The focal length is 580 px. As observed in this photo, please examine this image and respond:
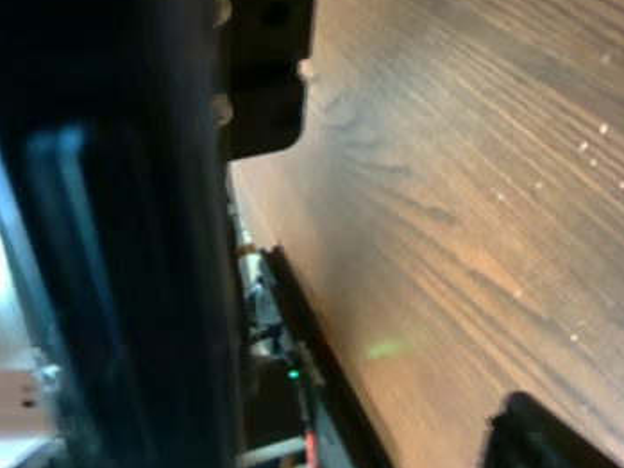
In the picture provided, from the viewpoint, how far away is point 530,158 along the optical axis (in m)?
0.221

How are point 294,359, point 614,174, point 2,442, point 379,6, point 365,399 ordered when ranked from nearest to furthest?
point 614,174 < point 379,6 < point 2,442 < point 365,399 < point 294,359

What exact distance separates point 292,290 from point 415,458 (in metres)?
0.208

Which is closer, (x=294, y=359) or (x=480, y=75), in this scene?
(x=480, y=75)

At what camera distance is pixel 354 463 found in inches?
2.67

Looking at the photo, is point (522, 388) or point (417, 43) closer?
point (522, 388)

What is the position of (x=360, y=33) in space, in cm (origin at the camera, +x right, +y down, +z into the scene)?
(2.9, -11.9, 33.7)

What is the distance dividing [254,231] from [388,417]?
30.6 centimetres

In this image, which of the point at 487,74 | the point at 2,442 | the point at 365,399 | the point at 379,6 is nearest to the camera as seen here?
the point at 487,74

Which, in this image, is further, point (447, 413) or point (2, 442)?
point (2, 442)

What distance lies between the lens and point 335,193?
1.350 feet

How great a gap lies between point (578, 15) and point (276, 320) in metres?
0.376

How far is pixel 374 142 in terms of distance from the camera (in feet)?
1.123

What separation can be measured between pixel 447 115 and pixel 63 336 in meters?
0.240

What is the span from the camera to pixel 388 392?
1.242ft

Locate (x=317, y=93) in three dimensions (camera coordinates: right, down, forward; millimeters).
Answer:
(4, -101, 414)

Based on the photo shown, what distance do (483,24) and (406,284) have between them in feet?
0.507

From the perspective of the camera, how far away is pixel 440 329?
12.04 inches

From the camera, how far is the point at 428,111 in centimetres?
28.4

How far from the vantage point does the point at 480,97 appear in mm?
243

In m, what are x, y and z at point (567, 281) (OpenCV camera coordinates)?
(0.096, 0.018, 0.214)

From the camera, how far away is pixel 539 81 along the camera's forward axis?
0.210 metres

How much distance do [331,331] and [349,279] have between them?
0.227 feet
